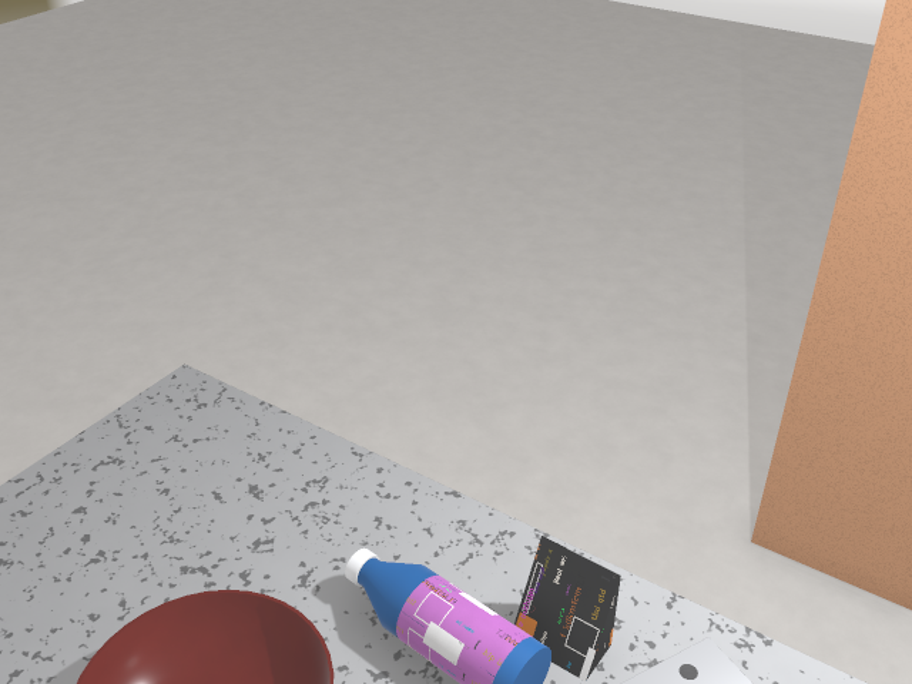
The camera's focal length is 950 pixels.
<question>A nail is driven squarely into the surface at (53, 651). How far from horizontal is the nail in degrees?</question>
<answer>90</answer>
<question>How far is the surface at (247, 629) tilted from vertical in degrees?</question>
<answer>40</answer>
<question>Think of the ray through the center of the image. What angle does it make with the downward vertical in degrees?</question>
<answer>55</answer>
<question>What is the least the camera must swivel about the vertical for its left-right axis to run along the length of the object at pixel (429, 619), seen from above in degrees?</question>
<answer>40</answer>
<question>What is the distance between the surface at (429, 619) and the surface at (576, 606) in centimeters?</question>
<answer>11.9</answer>
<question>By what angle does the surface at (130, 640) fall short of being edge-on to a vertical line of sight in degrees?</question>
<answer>23</answer>
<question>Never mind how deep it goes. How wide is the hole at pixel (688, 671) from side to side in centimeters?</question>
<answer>1.4</answer>
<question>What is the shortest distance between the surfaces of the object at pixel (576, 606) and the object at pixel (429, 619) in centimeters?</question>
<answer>2.1</answer>
